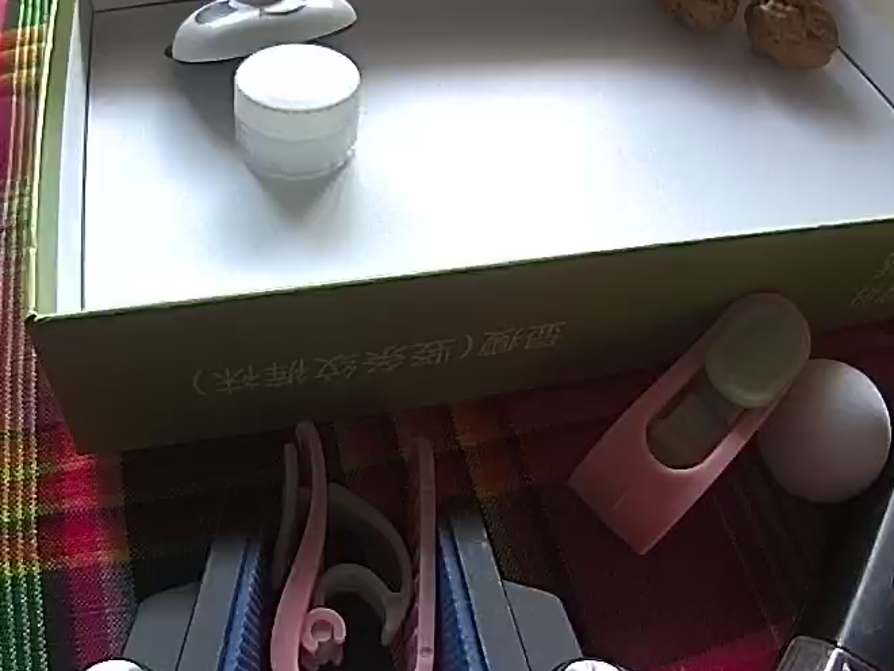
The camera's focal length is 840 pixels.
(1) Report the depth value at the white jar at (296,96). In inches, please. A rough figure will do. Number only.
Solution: 7
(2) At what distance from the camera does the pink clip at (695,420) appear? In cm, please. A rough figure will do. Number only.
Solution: 12
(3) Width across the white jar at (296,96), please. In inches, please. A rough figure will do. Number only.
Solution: 1
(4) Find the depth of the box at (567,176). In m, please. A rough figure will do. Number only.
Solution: 0.18
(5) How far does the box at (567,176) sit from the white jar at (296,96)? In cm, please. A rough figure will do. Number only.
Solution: 6
